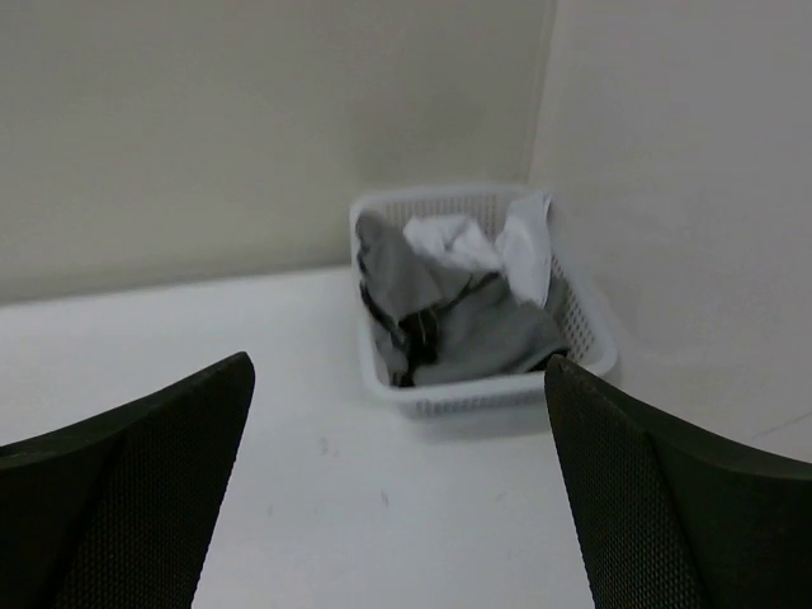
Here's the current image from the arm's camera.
Relative to the end effector, the cloth at [449, 324] falls on the right.
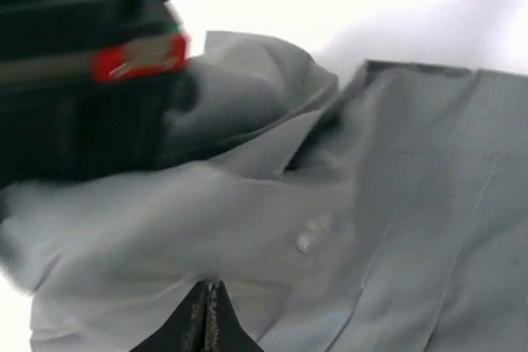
Relative to the end effector, the cloth at [368, 219] falls on the right.
